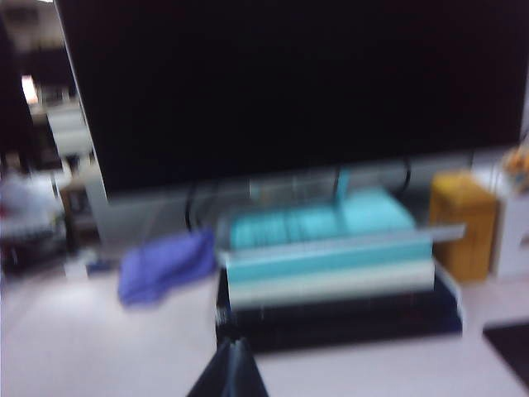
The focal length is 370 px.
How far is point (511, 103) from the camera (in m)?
0.46
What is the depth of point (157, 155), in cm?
45.1
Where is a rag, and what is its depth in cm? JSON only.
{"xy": [164, 265], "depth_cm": 58.7}
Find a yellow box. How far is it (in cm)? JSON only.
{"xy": [463, 224], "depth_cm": 47.6}
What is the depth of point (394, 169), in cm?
67.1
